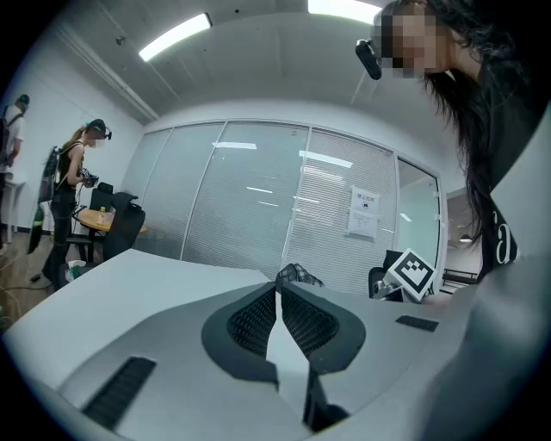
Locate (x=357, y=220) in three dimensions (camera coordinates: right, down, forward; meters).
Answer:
(0.755, -0.006, 1.096)

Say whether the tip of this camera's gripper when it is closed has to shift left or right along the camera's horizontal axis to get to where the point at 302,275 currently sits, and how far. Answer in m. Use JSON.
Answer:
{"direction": "right", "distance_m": 0.033}

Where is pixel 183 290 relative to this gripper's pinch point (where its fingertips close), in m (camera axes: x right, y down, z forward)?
(-0.411, 0.252, 0.345)

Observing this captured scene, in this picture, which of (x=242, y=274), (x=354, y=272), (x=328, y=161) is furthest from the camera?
(x=328, y=161)

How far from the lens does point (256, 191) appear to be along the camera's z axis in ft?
3.99

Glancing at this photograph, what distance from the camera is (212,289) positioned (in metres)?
0.55

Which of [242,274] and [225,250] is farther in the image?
[225,250]

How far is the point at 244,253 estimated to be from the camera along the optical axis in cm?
115.4

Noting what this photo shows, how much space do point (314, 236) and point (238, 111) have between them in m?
1.79

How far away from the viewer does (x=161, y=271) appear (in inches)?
20.47

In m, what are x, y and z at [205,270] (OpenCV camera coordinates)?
(-0.462, 0.327, 0.754)

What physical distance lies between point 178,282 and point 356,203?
144.8 cm

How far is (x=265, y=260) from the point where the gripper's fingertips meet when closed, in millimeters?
1072

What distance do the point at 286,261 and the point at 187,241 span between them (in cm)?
104.5

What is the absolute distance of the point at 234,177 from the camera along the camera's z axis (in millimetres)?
1255

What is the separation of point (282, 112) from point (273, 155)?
665 mm

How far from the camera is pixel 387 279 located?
158 millimetres

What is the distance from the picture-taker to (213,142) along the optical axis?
1343 mm

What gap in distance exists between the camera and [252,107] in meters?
1.36

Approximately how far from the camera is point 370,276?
77.0 centimetres

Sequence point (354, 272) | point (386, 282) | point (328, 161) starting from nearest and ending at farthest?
1. point (386, 282)
2. point (354, 272)
3. point (328, 161)

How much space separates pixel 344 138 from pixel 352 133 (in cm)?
12.0

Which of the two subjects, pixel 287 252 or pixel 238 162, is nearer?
pixel 287 252

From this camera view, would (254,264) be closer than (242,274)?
No

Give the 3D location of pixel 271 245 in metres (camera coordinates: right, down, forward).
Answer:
(-0.044, 0.225, 1.145)

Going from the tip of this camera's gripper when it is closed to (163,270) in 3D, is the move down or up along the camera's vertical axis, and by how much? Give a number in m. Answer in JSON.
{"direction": "down", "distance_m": 0.214}

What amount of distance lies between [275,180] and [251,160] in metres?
0.34
